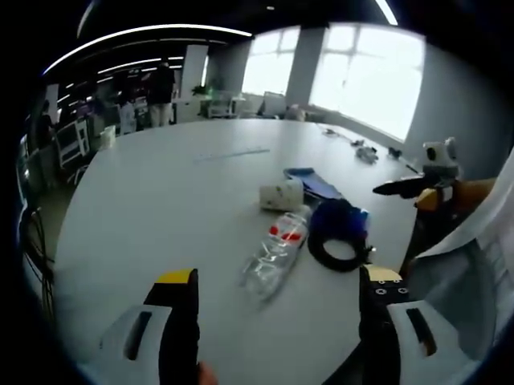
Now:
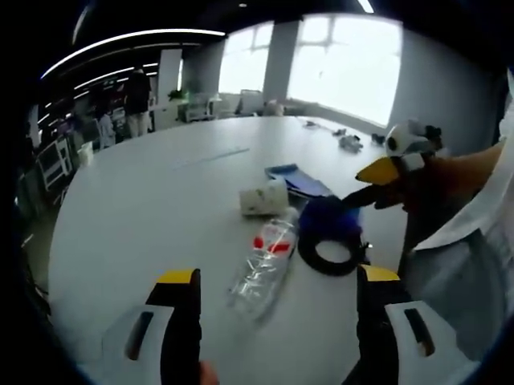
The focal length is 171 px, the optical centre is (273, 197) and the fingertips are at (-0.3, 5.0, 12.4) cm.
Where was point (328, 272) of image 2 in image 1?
[333, 267]
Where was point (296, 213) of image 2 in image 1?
[310, 211]
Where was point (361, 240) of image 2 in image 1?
[366, 243]
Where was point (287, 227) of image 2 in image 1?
[301, 221]
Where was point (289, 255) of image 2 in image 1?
[299, 245]
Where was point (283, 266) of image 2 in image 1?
[293, 254]
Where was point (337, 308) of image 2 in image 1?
[338, 300]
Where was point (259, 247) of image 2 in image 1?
[274, 234]
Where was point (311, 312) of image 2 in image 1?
[314, 300]
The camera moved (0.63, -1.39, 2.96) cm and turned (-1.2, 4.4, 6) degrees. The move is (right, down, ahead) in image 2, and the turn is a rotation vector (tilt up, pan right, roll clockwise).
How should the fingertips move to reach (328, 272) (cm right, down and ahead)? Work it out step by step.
Match in image 1: (333, 267)
Lens distortion: too large to triangulate
Depth by eye ≈ 22.9 cm
Right of the camera ≈ 8.2 cm
Down from the camera ≈ 11.2 cm
From the fingertips = (right, down, depth) - fingertips = (8.2, 11.2, 22.9) - (-0.3, 5.0, 12.4) = (8.5, 6.2, 10.5) cm
If I closed now, would that point be between the fingertips? no
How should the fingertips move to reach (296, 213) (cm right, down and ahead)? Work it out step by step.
Match in image 1: (310, 211)
Lens distortion: small
Without the rotation = (310, 211) rotated by (1.2, -4.4, -6) degrees = (297, 204)
Disparity in y = 204 - 213 = -9 px, too small to triangulate
Depth by eye ≈ 28.8 cm
Right of the camera = (x - centre x) × depth / focal length = (296 - 273) × 28.8 / 171 = 3.9 cm
Down from the camera = (y - centre y) × depth / focal length = (213 - 197) × 28.8 / 171 = 2.7 cm
From the fingertips = (right, down, depth) - fingertips = (3.9, 2.7, 28.8) - (-0.3, 5.0, 12.4) = (4.2, -2.3, 16.4) cm
If I closed now, would that point be between the fingertips? no
